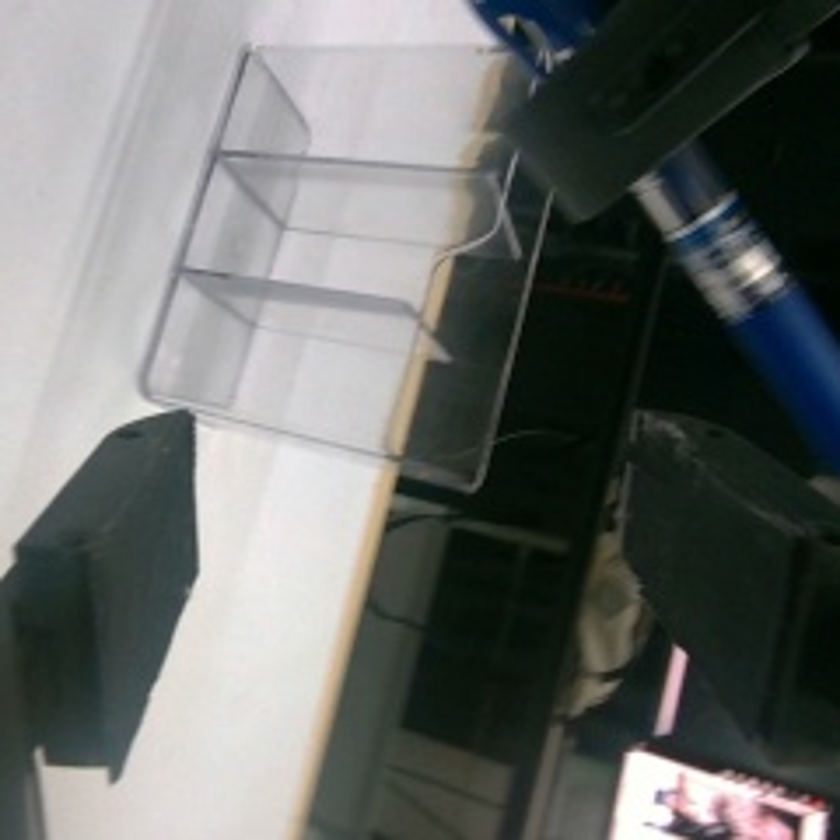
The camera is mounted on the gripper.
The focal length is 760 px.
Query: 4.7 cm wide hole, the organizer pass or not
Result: No.
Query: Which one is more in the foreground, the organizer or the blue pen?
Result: The blue pen.
